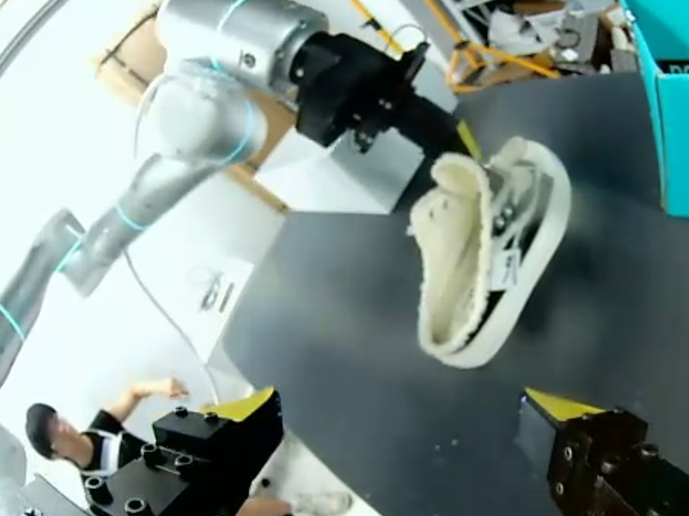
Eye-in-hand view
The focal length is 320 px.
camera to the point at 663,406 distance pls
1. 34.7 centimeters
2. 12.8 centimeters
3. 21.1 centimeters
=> 2
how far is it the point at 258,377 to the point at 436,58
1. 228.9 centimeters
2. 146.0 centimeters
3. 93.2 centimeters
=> 1
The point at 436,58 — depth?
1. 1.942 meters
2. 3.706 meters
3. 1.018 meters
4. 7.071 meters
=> 1
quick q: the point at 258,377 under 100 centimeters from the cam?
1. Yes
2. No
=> 1
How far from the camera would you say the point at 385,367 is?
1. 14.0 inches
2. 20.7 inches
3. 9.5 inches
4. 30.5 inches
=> 1
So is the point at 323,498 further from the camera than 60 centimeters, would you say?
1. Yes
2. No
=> 1
